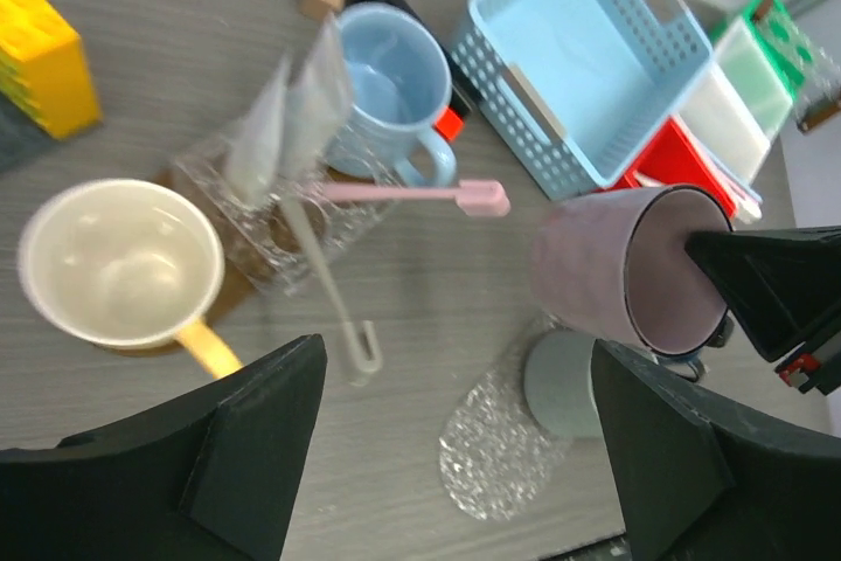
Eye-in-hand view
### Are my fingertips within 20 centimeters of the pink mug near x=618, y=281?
yep

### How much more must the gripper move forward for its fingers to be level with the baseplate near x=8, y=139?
19.2 centimeters

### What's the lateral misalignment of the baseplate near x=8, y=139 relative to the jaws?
left 28.6 centimeters

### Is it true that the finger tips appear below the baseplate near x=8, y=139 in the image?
yep

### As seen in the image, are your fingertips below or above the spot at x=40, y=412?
above

